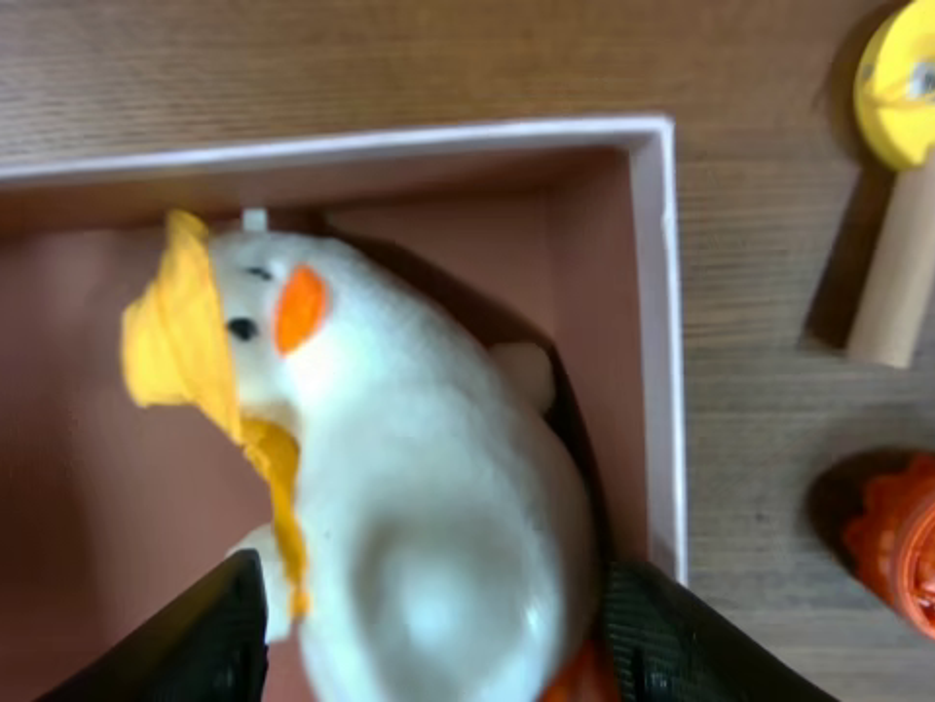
By how much should the gripper move forward to bring its tips level with the box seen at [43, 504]?
Answer:
about 7.8 cm
With respect to the gripper, is the box located on the left or on the right?
Answer:
left
